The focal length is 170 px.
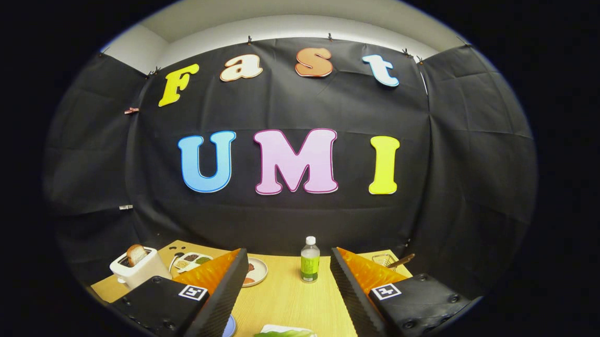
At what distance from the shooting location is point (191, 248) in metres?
0.663

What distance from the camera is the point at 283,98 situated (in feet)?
2.389

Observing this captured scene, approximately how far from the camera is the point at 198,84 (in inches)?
28.85

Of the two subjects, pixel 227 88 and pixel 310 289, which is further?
pixel 227 88

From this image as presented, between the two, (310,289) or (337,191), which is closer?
(310,289)

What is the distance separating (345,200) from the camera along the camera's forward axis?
0.730 metres

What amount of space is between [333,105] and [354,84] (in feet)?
0.632

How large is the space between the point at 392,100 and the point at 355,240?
0.833m

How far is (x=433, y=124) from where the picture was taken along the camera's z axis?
720mm

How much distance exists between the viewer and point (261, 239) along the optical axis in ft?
2.399

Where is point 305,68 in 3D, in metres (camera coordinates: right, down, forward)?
(0.034, -0.585, 0.730)

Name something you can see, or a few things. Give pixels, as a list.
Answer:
- toaster (139, 271)

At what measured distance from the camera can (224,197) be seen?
73.1 centimetres

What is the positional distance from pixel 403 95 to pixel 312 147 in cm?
63.3

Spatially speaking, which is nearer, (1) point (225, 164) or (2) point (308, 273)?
(2) point (308, 273)

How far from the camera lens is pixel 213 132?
2.400 ft

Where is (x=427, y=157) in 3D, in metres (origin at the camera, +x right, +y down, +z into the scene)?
(0.687, -0.084, 0.738)

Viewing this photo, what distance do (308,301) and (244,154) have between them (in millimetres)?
704
